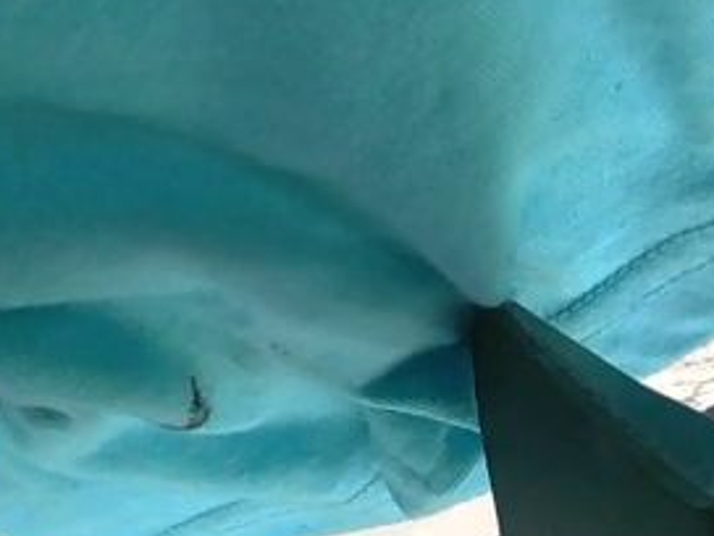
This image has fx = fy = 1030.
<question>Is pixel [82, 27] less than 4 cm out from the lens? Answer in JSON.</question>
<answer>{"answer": false}</answer>
